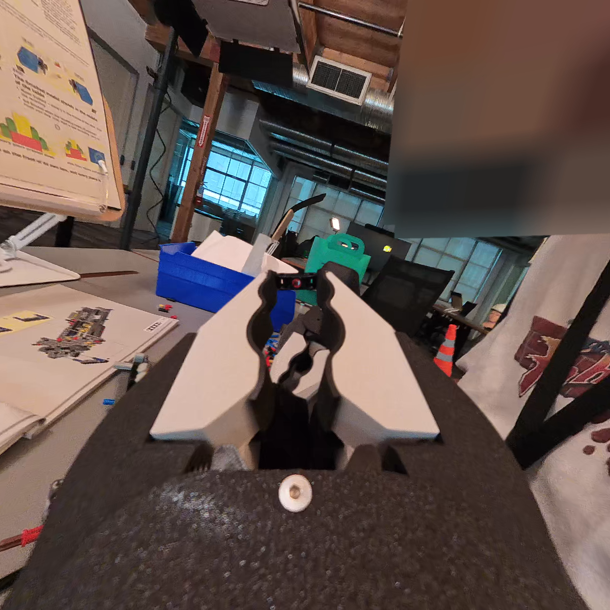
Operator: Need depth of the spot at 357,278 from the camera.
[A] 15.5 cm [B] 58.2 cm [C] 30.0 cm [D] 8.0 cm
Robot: C
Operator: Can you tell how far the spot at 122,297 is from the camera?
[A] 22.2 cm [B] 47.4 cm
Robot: B
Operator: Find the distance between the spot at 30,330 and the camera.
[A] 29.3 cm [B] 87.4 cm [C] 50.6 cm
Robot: A
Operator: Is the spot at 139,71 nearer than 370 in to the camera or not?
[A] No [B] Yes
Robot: B
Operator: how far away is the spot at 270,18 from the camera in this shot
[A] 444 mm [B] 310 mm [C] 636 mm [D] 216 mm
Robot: C
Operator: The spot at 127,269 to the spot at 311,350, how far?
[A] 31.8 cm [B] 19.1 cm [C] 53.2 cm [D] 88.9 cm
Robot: C
